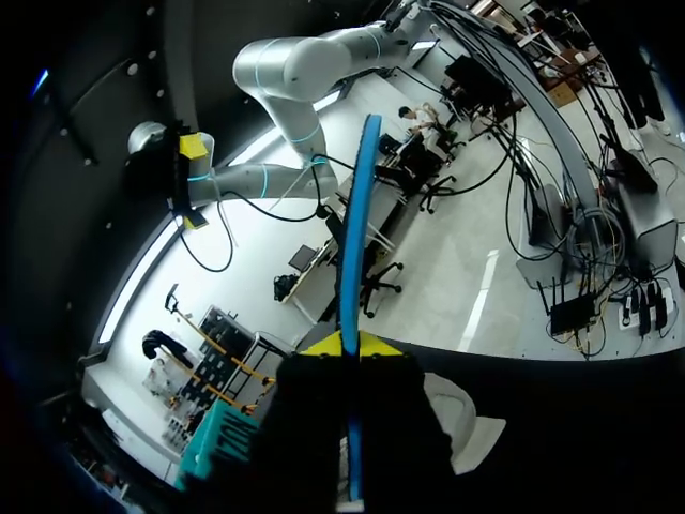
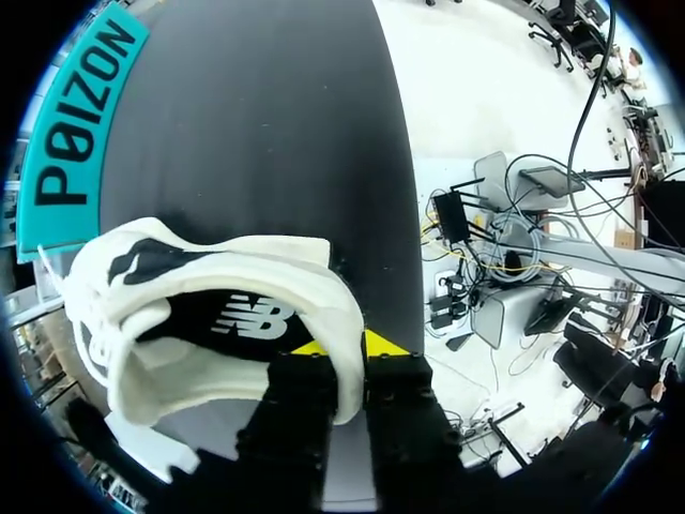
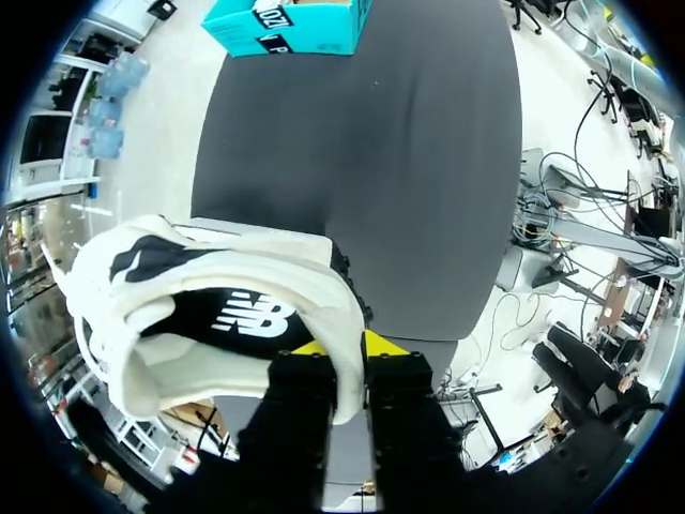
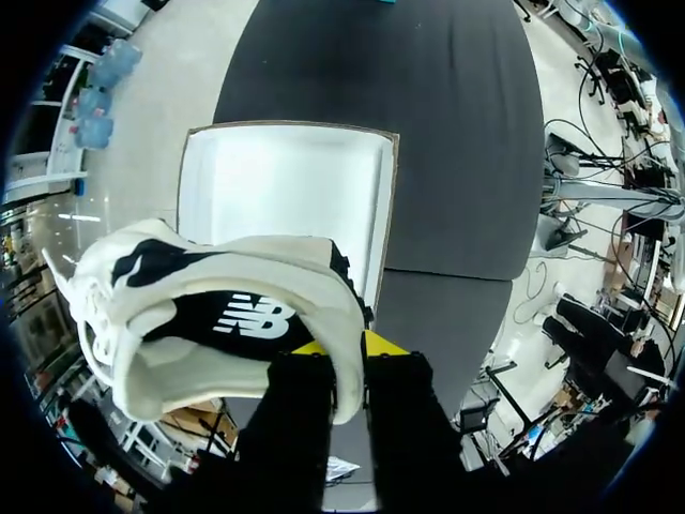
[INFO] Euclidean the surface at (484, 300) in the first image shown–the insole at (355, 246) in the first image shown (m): 1.33
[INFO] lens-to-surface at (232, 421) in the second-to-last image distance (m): 0.61
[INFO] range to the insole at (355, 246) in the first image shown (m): 0.09
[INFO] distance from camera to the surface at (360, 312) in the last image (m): 0.12
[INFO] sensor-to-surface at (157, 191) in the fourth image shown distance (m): 1.03
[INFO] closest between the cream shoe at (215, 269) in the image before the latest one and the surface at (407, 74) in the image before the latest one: cream shoe at (215, 269) in the image before the latest one
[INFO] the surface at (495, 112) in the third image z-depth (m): 0.34
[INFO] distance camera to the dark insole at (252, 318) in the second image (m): 0.12
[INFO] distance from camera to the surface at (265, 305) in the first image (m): 2.94
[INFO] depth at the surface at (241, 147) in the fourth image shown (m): 0.31
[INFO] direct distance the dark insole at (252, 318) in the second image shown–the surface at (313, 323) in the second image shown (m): 0.05
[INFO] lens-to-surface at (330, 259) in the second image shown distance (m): 0.17
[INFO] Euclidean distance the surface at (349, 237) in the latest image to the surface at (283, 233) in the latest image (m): 0.11
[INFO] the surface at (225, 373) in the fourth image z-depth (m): 0.10
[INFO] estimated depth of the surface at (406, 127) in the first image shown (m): 4.07
